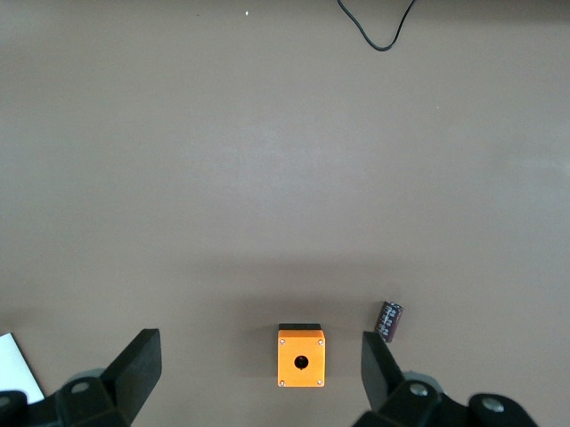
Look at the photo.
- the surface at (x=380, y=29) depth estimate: 56.4 centimetres
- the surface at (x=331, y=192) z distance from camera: 57.6 centimetres
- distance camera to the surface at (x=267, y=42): 56.3 centimetres
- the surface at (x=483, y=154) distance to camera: 57.6 centimetres
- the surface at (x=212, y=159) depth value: 57.2 centimetres
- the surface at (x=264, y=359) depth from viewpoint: 58.9 centimetres
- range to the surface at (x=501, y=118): 57.4 centimetres
